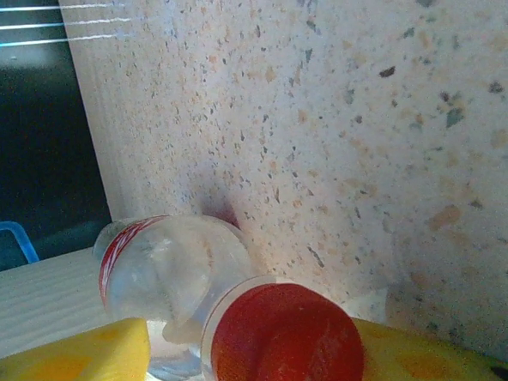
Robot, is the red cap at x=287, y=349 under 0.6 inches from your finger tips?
no
